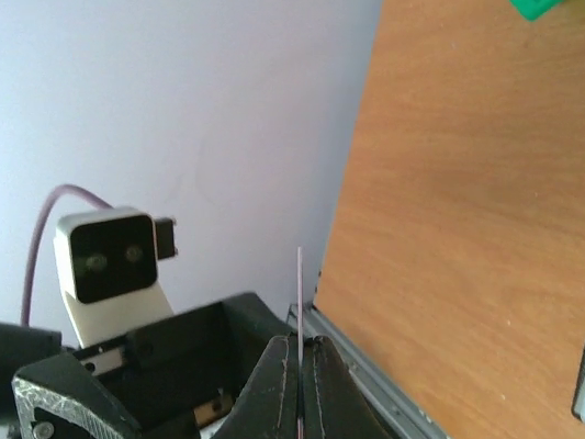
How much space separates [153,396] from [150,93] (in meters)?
0.53

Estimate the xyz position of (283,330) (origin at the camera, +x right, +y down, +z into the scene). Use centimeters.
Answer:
(-0.4, 5.2, 20.2)

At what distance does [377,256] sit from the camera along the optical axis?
1.874 feet

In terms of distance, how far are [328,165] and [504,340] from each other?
1.476 feet

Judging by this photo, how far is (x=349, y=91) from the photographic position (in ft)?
2.42

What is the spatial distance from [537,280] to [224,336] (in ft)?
0.85

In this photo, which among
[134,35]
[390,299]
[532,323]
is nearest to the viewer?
[532,323]

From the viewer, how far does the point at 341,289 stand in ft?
2.11

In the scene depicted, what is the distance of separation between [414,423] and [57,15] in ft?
2.24

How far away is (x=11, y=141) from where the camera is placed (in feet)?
1.93

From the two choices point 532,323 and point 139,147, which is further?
point 139,147

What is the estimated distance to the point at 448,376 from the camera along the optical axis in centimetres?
42.2

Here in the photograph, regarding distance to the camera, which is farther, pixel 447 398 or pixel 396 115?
pixel 396 115

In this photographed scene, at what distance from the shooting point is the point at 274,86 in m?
0.70

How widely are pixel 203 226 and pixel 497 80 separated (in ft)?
1.58

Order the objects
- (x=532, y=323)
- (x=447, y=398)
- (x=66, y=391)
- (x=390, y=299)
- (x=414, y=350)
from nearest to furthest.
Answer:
(x=66, y=391)
(x=532, y=323)
(x=447, y=398)
(x=414, y=350)
(x=390, y=299)

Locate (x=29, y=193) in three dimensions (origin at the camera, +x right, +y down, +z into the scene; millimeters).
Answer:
(-375, -37, 612)

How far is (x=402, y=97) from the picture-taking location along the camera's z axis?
571 mm

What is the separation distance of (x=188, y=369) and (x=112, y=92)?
1.693ft

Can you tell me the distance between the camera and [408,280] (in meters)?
0.50

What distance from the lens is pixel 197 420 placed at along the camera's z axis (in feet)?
0.74

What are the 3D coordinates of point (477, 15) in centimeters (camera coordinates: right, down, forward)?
(20.2, -22.1, 45.6)

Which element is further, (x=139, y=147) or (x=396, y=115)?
(x=139, y=147)
